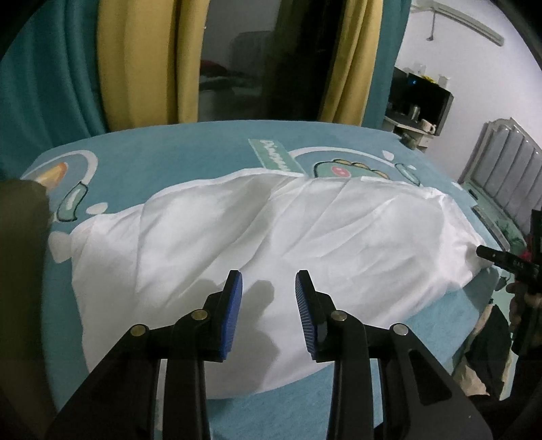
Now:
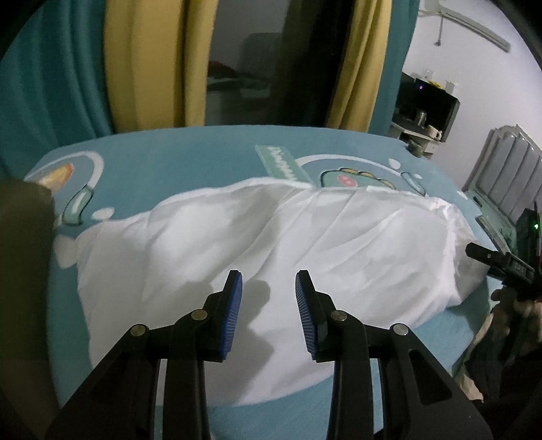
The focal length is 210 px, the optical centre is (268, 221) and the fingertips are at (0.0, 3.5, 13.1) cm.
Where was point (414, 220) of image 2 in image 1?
[409, 207]
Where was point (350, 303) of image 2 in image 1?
[346, 290]
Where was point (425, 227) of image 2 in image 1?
[420, 214]
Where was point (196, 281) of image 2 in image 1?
[189, 271]
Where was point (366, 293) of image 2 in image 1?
[361, 279]
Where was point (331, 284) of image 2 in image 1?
[325, 270]
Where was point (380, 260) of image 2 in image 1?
[376, 246]
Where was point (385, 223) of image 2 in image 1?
[380, 210]
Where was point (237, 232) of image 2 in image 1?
[230, 221]
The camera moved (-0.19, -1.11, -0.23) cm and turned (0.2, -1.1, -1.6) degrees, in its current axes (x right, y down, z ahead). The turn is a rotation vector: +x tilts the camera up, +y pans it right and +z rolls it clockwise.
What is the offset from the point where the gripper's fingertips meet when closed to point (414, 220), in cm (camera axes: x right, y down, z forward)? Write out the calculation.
Match in image 1: (409, 207)
Lens distortion: too large to triangulate
Depth: about 20.9 cm
Right of the camera: about 17.7 cm
Down from the camera: about -0.1 cm
From the fingertips = (right, down, depth) - fingertips = (17.7, -0.1, 20.9) - (0.0, 3.5, 13.1) = (17.7, -3.6, 7.8) cm
Between the fingers? no
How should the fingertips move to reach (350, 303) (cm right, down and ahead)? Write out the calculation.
Match in image 1: (346, 290)
Lens distortion: too large to triangulate
Depth: about 14.8 cm
Right of the camera: about 6.5 cm
Down from the camera: about 6.5 cm
From the fingertips = (right, down, depth) - fingertips = (6.5, 6.5, 14.8) - (0.0, 3.5, 13.1) = (6.5, 3.0, 1.7) cm
Between the fingers? no
